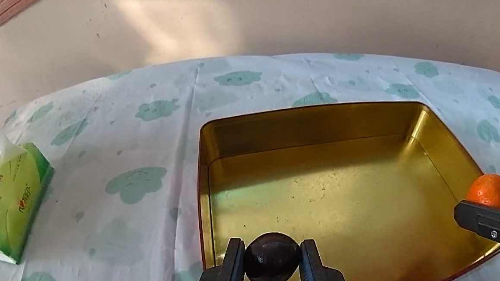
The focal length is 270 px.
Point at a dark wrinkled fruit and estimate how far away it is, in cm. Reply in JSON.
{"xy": [273, 257], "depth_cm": 10.8}
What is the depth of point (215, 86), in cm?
35.2
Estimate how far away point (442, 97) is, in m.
0.34
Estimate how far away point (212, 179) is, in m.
0.24
